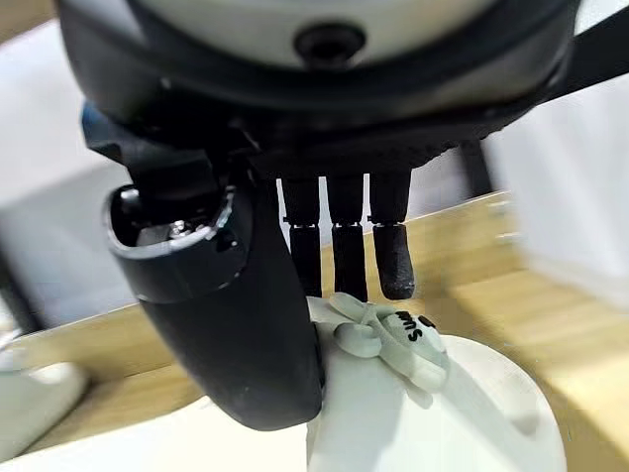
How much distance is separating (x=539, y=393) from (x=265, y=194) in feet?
0.452

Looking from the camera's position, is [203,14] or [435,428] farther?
[435,428]

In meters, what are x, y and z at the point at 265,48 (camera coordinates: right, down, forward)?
(-0.007, -0.027, 0.044)

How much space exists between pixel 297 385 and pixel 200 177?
0.053 metres

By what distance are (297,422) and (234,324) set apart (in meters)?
0.039

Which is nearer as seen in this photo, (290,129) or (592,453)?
(290,129)

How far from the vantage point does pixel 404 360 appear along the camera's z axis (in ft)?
0.280

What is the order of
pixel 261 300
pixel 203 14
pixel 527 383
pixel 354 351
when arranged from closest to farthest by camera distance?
1. pixel 203 14
2. pixel 261 300
3. pixel 354 351
4. pixel 527 383

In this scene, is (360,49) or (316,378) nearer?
(360,49)

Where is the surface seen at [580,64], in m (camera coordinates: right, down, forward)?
(0.099, -0.063, 0.112)

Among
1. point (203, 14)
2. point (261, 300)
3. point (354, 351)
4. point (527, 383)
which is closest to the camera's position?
point (203, 14)

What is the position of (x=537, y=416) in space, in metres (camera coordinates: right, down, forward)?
(0.085, 0.069, 0.112)

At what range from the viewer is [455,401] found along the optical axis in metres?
0.092

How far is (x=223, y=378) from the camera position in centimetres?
6.6

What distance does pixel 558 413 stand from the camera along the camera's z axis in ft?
0.422

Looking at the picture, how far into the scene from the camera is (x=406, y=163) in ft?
0.257

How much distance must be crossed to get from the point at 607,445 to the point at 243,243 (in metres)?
0.156

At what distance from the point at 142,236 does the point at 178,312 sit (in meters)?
0.016

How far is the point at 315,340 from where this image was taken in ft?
0.269

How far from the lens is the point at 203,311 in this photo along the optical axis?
0.057 meters

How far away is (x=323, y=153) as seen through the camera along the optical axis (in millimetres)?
61

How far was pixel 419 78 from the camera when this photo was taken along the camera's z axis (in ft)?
0.153
